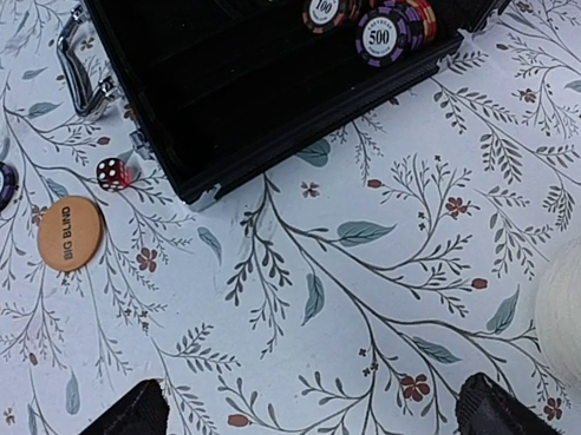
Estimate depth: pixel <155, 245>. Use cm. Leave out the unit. 22.4
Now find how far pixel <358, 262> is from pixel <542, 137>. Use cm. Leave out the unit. 16.0
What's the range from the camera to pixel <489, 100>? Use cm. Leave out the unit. 24.8
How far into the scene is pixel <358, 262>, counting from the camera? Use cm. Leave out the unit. 21.7
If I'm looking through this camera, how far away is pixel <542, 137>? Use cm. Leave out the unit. 23.8
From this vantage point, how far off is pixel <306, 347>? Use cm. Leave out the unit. 20.4
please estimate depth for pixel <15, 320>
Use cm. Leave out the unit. 21.1
